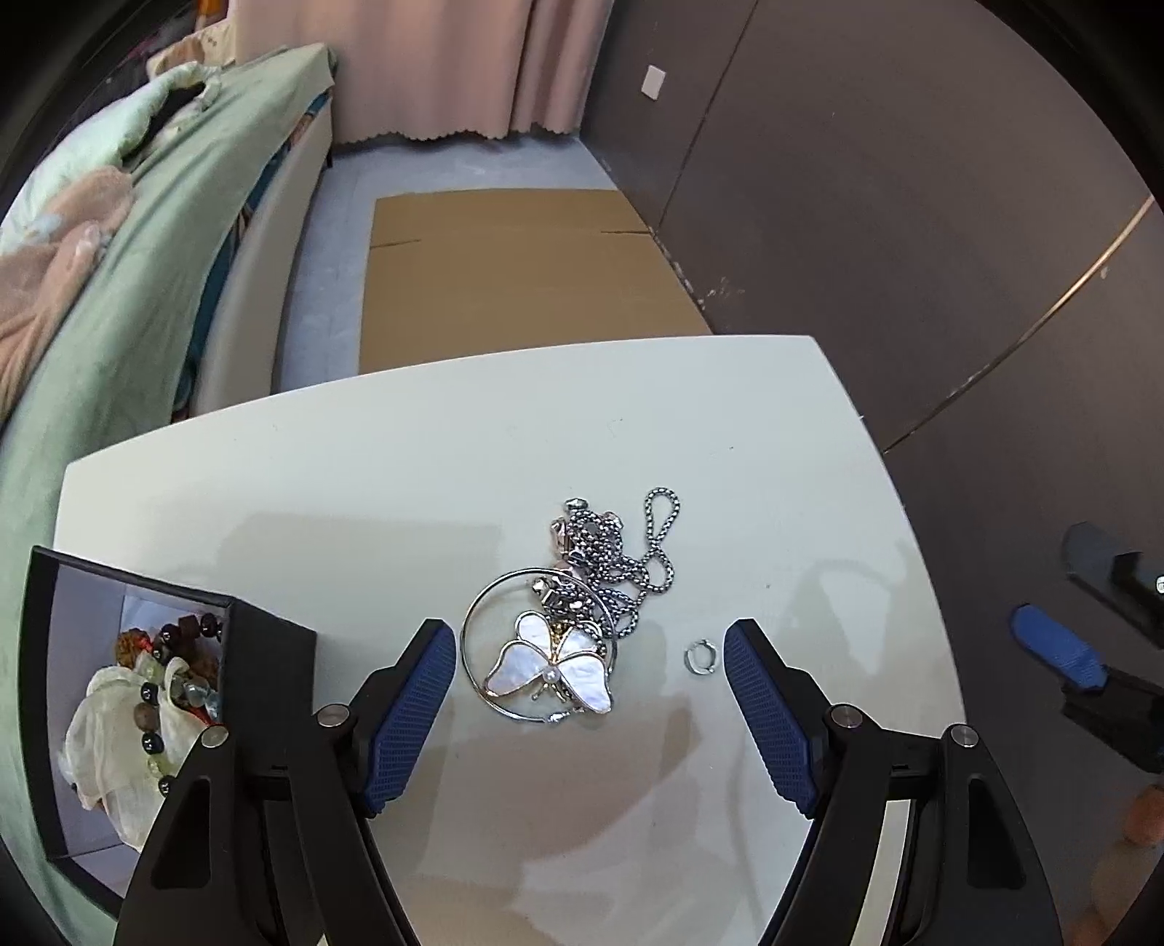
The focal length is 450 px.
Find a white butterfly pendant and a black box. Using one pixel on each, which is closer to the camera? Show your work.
White butterfly pendant: pixel (567, 661), depth: about 13.8 cm
Black box: pixel (268, 658), depth: about 9.0 cm
Compare the depths: 9.0 < 13.8
Closer: black box
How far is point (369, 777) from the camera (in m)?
0.06
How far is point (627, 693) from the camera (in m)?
0.14
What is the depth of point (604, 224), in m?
0.94
